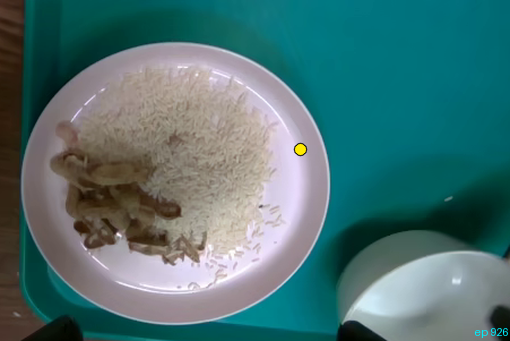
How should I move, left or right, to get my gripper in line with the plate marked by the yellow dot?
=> Right
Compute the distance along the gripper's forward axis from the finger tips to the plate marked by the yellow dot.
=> Approximately 5.8 inches
